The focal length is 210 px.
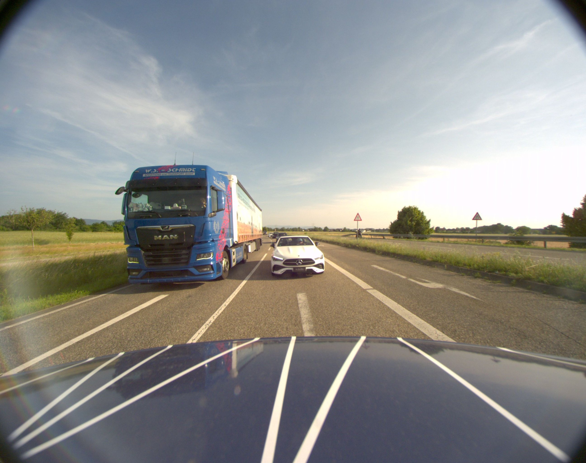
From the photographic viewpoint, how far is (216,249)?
6226mm

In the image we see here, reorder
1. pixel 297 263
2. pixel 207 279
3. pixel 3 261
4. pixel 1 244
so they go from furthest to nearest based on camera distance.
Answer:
1. pixel 1 244
2. pixel 3 261
3. pixel 297 263
4. pixel 207 279

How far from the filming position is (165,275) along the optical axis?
5539 millimetres

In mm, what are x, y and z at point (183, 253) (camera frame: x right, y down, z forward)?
(-3085, 564, 5731)

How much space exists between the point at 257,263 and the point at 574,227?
26.9 metres

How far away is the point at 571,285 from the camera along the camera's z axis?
4.56 m

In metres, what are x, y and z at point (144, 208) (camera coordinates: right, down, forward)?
(-4.76, -0.81, 6.55)

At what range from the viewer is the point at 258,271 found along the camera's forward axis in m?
8.87

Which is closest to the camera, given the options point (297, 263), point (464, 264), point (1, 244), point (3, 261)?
point (297, 263)

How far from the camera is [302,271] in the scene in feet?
21.9

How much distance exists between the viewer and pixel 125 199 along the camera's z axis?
5619 mm

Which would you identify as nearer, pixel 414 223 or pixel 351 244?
pixel 351 244

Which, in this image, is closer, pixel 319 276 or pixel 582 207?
pixel 319 276

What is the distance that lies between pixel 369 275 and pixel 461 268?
122 inches

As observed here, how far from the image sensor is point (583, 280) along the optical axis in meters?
4.60

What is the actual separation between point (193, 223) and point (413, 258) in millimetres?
9451

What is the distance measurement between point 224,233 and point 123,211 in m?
2.75

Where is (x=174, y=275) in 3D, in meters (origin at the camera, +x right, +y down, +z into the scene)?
(-3.22, 1.11, 5.53)

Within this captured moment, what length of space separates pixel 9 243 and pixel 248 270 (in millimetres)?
44888

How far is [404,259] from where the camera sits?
1011 centimetres

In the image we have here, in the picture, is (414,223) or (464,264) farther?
(414,223)

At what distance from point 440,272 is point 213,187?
845 centimetres

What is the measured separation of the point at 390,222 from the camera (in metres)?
35.1
